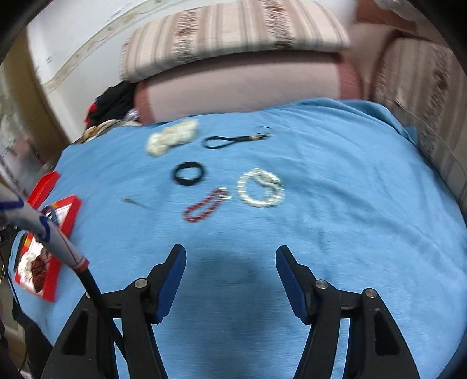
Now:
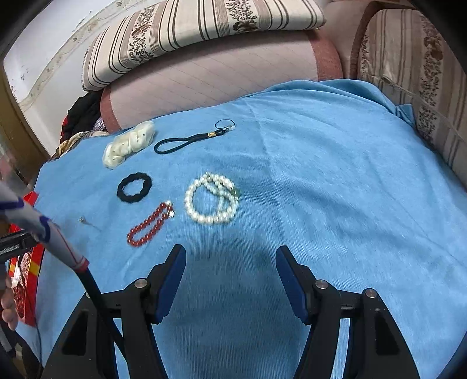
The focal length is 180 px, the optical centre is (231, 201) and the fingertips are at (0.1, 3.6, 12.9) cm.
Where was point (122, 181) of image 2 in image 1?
[175, 166]
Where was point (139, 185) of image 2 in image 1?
[194, 172]
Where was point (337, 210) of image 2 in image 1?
[353, 203]
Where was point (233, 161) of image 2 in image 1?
[275, 161]
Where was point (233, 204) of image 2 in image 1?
[279, 193]
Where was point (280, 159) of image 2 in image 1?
[312, 163]
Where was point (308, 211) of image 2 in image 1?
[333, 202]
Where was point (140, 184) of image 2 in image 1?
[195, 171]
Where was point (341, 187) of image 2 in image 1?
[356, 188]
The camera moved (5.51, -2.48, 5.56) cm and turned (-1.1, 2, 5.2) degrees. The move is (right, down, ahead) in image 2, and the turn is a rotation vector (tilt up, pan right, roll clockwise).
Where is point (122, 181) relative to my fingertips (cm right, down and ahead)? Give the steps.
Same point in image 1: (175, 166)
Lens distortion: too large to triangulate
Depth by eye: about 24.3 cm
Right of the camera: about -17.1 cm
Down from the camera: about -3.1 cm
Offset = (right, down, depth) - fingertips = (-17.1, -3.1, 24.3) - (0.1, 3.6, 12.9) = (-17.2, -6.7, 11.4) cm
Between the fingers? no
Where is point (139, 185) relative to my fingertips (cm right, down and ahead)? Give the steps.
Same point in image 1: (194, 172)
Lens distortion: too large to triangulate
Depth by eye: about 24.4 cm
Right of the camera: about -13.8 cm
Down from the camera: about -2.3 cm
Offset = (right, down, depth) - fingertips = (-13.8, -2.3, 24.4) - (0.1, 3.6, 12.9) = (-13.9, -5.9, 11.5) cm
Between the fingers? no
